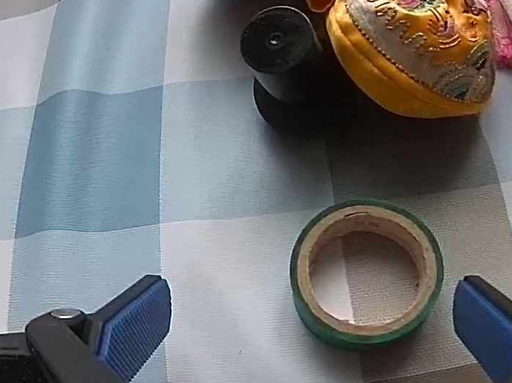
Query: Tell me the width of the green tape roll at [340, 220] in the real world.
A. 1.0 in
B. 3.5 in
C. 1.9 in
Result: C
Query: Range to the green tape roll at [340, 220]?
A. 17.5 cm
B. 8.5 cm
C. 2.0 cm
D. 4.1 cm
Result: A
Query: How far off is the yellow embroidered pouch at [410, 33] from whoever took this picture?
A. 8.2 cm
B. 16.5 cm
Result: B
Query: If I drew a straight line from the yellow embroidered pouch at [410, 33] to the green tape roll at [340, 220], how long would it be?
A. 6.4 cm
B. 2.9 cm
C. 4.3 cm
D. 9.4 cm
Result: A
